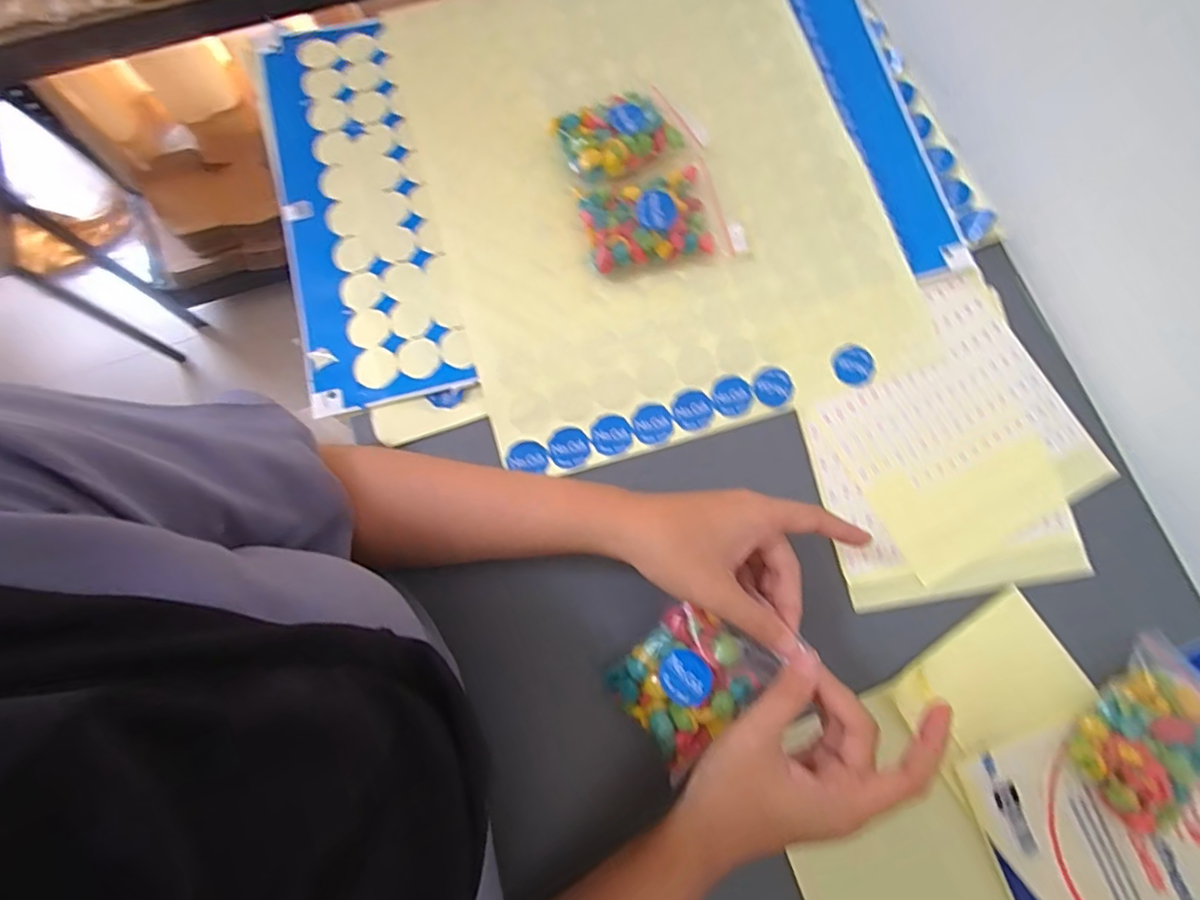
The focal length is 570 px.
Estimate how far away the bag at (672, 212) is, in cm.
40.4
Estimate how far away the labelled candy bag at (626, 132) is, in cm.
41.7
